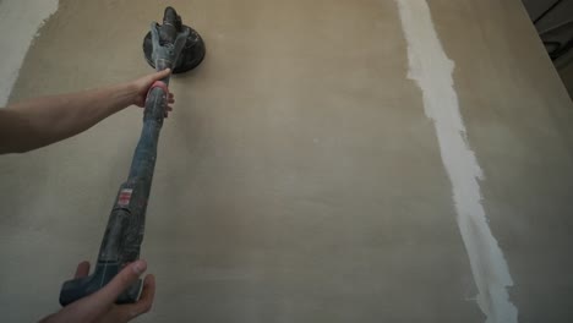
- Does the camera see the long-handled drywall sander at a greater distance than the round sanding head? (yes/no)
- No.
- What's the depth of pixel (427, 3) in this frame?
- 6.1ft from the camera.
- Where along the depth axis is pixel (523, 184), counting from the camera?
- Roughly 5.0ft.
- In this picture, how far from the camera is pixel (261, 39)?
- Looks like 5.1ft.
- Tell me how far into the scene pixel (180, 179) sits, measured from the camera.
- I'd say 4.1ft.
